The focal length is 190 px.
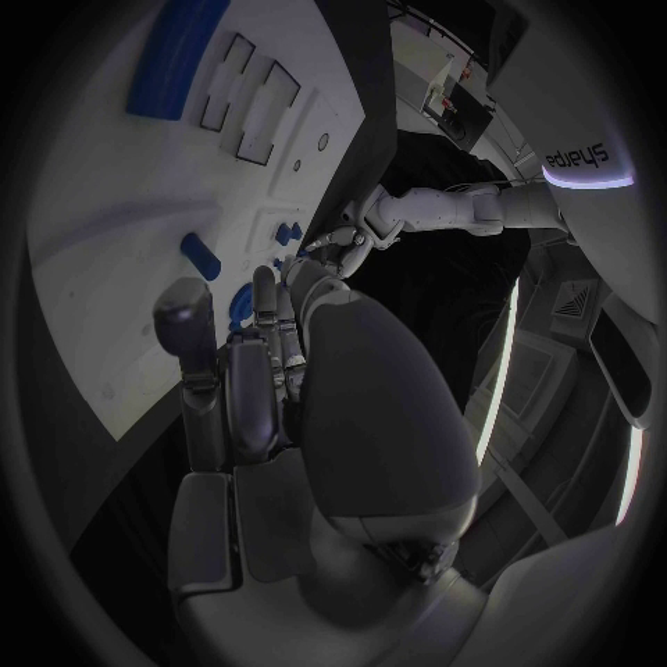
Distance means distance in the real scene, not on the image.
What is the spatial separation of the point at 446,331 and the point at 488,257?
2.048 ft

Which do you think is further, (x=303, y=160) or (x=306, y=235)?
(x=306, y=235)

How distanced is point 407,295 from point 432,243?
13.75 inches

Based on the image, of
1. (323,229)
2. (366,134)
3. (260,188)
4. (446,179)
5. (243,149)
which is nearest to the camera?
(243,149)

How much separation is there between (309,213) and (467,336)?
1.247 m

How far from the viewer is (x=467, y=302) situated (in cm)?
105.8

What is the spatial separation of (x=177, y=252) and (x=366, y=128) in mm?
379

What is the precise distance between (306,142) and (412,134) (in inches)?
57.64

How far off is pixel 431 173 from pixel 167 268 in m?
1.528

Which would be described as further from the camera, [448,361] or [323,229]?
[448,361]

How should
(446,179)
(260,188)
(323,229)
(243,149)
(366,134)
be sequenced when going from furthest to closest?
(446,179) → (323,229) → (366,134) → (260,188) → (243,149)

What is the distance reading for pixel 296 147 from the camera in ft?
0.571

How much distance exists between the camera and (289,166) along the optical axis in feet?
0.613

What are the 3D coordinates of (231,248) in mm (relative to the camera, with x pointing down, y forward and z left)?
(-82, 198, 117)

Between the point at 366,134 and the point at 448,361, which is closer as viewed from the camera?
the point at 366,134

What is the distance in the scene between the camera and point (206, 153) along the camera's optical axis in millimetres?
100

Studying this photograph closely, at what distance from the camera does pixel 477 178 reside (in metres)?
0.992

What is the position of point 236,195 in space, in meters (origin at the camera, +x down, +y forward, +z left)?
(-0.112, 0.157, 0.093)

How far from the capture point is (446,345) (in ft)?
3.462

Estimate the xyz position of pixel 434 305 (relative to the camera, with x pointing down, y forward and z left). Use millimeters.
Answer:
(-142, 1053, -660)

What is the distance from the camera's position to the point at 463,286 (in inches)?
41.53

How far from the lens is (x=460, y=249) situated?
1056 millimetres

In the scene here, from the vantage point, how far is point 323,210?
1.271 ft
